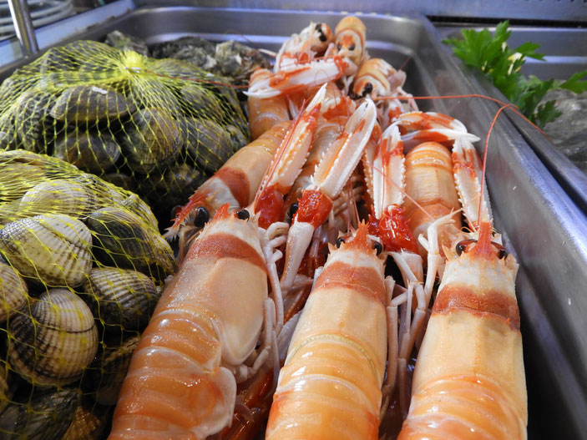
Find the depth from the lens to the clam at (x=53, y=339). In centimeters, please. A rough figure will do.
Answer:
19
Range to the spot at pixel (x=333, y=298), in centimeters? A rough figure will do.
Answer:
24
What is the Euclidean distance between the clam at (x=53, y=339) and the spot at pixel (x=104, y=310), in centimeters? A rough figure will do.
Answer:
2
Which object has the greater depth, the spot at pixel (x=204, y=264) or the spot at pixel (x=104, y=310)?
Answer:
spot at pixel (x=204, y=264)
